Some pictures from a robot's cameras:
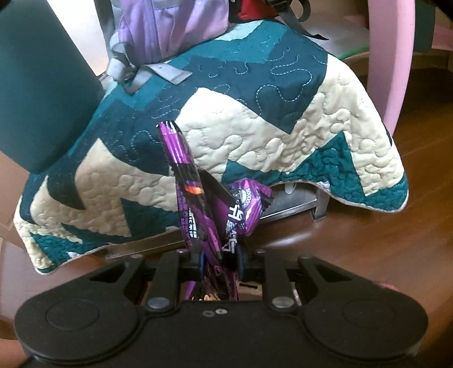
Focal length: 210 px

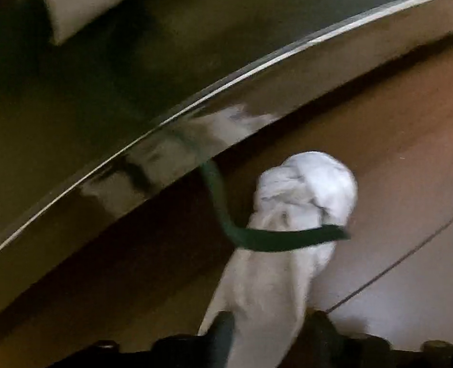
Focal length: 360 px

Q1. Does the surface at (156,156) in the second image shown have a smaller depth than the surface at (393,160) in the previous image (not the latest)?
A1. yes

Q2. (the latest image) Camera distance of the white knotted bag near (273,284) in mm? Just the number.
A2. 135

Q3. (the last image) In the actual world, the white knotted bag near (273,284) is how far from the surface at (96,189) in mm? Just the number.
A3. 77

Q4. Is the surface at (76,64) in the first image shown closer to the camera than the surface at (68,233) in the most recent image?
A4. no

